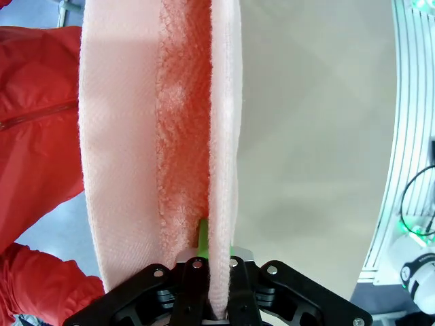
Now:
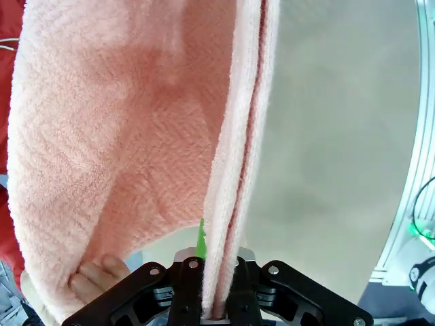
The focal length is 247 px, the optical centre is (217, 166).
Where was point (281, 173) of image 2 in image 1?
[253, 179]
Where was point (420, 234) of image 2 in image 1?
[409, 231]
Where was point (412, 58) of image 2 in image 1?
[389, 48]
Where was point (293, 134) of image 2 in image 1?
[263, 137]
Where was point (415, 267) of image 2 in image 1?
[406, 266]
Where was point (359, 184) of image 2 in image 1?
[337, 185]
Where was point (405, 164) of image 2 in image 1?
[386, 161]
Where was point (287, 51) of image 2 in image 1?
[252, 52]
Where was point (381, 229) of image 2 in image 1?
[365, 231]
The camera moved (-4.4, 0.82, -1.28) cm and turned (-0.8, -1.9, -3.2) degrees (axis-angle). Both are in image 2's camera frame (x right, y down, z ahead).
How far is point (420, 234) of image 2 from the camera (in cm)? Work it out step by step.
Match in image 1: (409, 231)
Lens distortion: too large to triangulate
Depth by eye ~ 53.2 cm
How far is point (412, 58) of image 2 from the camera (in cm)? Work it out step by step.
Match in image 1: (389, 48)
Lens distortion: too large to triangulate
Depth by eye ~ 36.2 cm
